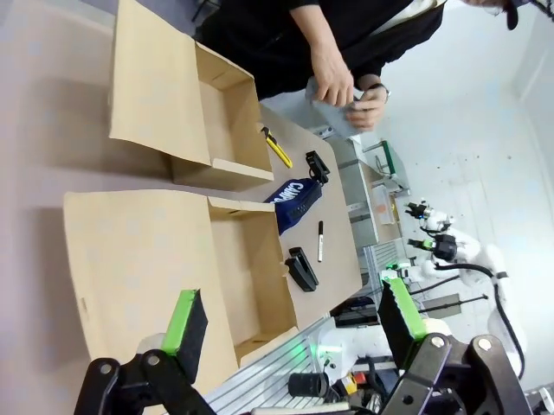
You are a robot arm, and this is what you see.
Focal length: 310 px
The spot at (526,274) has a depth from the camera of 247.4 cm.
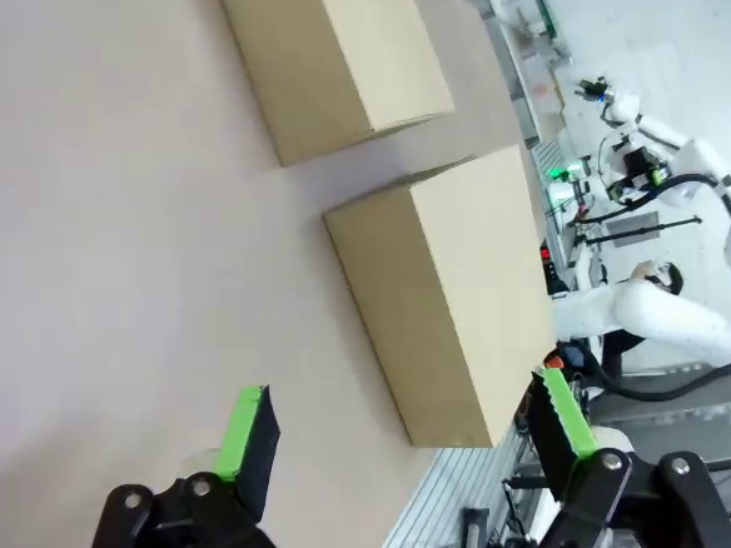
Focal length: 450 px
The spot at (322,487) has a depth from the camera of 32.3 cm.
